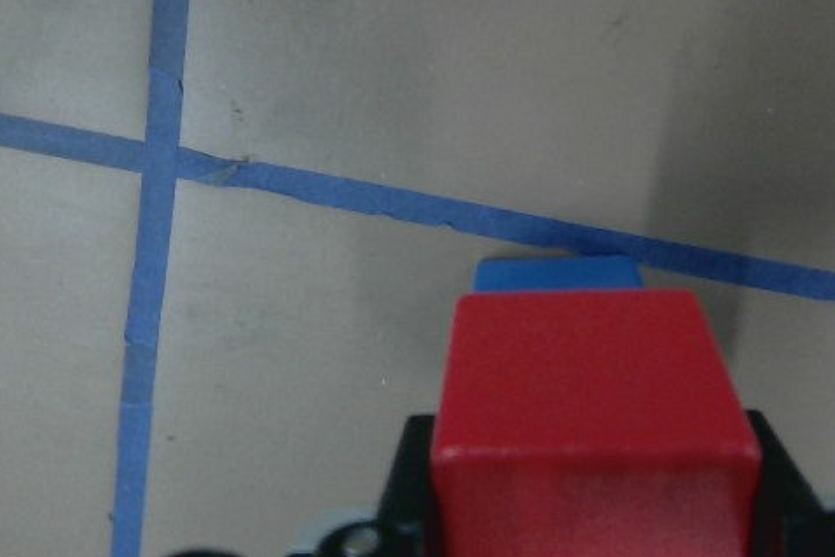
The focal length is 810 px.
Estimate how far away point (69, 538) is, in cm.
27.8
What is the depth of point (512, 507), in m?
0.125
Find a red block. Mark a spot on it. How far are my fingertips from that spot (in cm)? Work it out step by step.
Where the fingertips would meet: at (582, 456), depth ~ 16.0 cm
Red block: at (598, 451), depth ~ 12.4 cm
Ahead = object depth - fingertip depth = 12.4 - 16.0 = -3.6 cm
Right of the fingertips ~ 0.0 cm
Down from the fingertips ~ -1.4 cm
Distance = sqrt(ahead**2 + right**2 + down**2) = sqrt((-3.6)**2 + 0.0**2 + (-1.4)**2) = 3.9 cm
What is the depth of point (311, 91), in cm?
23.6
